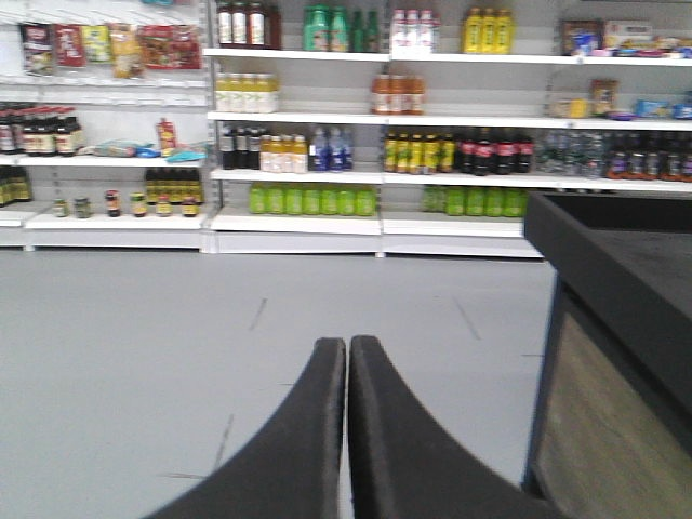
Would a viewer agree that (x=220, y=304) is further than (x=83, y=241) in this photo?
No

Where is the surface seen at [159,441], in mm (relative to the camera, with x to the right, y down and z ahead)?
(-497, 536, 1452)

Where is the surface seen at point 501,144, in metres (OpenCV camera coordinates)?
(0.807, -0.508, 2.747)

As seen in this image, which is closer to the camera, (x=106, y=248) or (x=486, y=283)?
(x=486, y=283)

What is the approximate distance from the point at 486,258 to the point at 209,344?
5.046 feet

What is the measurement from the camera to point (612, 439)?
91.3 centimetres

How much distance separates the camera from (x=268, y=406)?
5.286ft

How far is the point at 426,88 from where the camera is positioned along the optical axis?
286.5 centimetres

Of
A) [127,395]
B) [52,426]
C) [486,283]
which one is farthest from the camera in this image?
[486,283]

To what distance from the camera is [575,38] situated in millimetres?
2618

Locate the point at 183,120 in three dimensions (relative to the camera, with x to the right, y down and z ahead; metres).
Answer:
(-0.885, -0.677, 2.955)

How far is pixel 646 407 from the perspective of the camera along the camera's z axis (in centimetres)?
81.3

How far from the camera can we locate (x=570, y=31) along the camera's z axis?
2661 mm

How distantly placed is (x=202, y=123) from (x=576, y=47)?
1968mm

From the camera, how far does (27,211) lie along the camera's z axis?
113.62 inches

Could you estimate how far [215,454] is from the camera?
141.4 cm

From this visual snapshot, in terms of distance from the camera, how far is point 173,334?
78.57 inches

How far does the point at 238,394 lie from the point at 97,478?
44.7 centimetres

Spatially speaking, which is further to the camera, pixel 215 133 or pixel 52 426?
pixel 215 133

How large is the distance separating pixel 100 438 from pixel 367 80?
213.2cm

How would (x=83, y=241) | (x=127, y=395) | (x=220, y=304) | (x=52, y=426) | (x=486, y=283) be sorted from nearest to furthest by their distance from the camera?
(x=52, y=426) < (x=127, y=395) < (x=220, y=304) < (x=486, y=283) < (x=83, y=241)

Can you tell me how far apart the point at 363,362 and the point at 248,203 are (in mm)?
3065

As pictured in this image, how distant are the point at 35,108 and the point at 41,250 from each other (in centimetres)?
73.8
